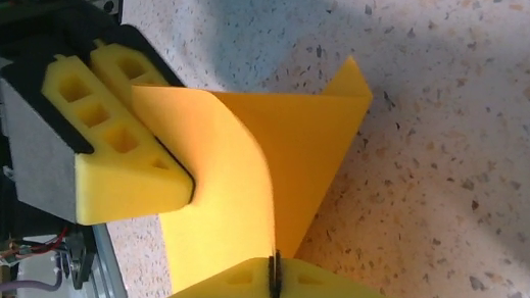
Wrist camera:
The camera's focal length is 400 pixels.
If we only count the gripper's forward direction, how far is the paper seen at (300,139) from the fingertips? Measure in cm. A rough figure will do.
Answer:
4 cm
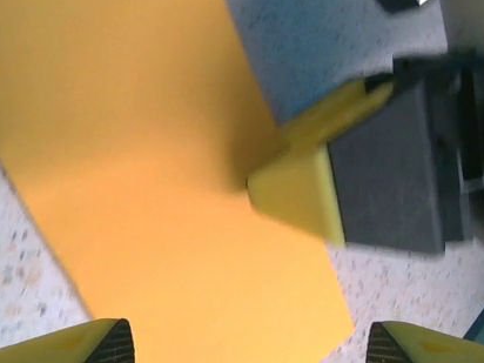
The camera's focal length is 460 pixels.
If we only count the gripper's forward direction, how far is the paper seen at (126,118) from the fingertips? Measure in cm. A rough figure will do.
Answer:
9 cm
